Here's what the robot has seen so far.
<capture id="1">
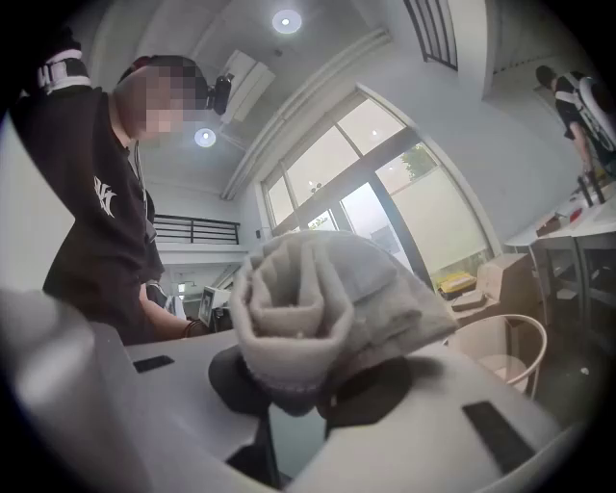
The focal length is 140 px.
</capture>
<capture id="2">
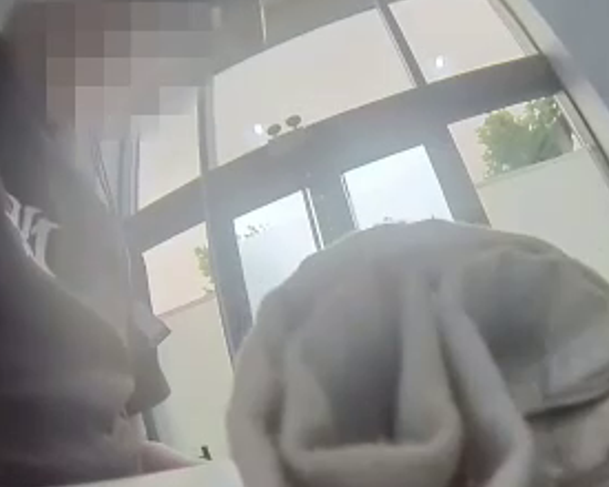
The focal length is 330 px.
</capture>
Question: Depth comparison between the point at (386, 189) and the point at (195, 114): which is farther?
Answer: Probably the point at (195, 114).

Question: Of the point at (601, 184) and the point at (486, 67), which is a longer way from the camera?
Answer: That's the point at (486, 67).

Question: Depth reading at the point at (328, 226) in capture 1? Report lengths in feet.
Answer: Somewhere near 8.6 feet.

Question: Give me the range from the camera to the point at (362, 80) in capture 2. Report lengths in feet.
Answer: The camera is 8.0 feet from the point at (362, 80) in capture 2.

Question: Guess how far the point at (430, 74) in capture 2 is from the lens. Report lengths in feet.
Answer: Close to 7.3 feet.

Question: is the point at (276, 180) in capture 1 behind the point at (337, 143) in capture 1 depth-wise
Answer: Yes

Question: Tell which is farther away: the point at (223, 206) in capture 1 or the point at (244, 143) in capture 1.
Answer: The point at (223, 206) in capture 1, I'd say.

